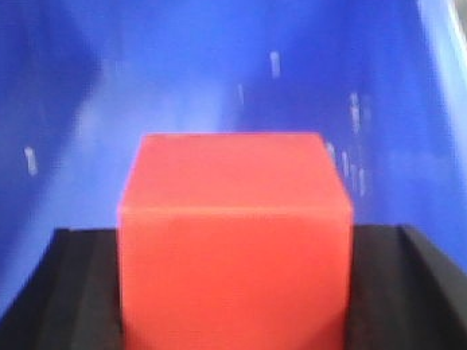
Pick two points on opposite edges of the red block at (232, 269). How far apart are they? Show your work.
Real size ≈ 3.4 cm
Edge pixels: (120, 269), (349, 269)
Apparent size = 349 − 120 = 229 px
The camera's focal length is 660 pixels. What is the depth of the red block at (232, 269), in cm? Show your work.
Distance = focal length × real size ÷ apparent size = 660 × 3.4 ÷ 229 = 9.8 cm
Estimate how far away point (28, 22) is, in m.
0.607
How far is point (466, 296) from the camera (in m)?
0.088
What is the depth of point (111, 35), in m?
0.609
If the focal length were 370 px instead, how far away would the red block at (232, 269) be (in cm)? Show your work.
Distance = focal length × real size ÷ apparent size = 370 × 3.4 ÷ 229 = 5.5 cm
